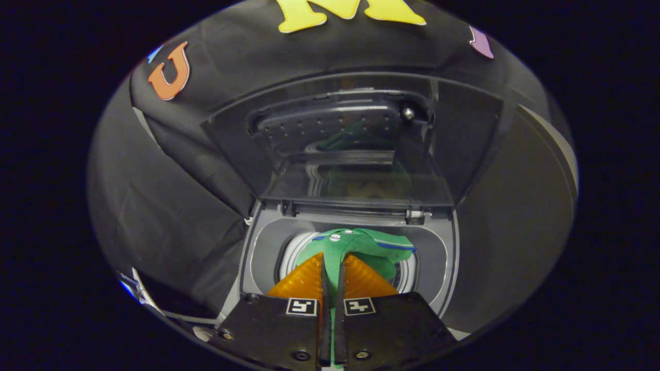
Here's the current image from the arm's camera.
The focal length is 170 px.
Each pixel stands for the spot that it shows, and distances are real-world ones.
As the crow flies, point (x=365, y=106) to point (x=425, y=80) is 6.1 centimetres.
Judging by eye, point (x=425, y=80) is 9.0 centimetres from the camera.
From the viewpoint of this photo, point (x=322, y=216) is 26.1 centimetres away.
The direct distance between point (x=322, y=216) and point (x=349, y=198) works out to 6.0 centimetres.
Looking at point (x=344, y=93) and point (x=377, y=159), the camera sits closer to point (x=344, y=93).
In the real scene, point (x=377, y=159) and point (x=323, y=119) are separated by 7.4 centimetres, point to point.
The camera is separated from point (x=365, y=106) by 12.1 centimetres.
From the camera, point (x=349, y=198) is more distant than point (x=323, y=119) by 9.7 centimetres.
